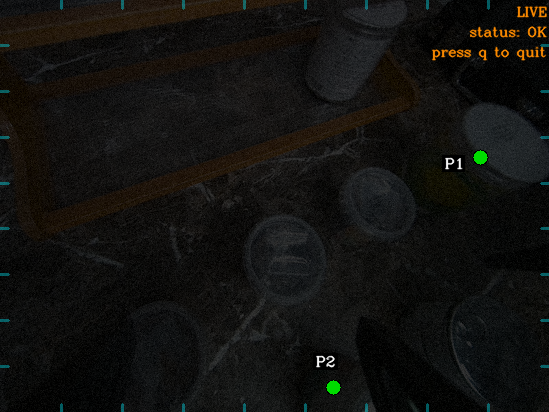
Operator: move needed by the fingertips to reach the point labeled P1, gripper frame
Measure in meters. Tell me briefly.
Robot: The fingertips need to go 0.209 m right, 0.026 m up and 0.137 m forward.
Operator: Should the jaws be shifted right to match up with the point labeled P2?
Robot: yes
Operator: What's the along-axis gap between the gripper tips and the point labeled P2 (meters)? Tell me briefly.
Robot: Around 0.030 m forward.
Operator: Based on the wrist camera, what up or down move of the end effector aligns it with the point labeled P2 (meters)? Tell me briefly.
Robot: Estimate: 0.102 m down.
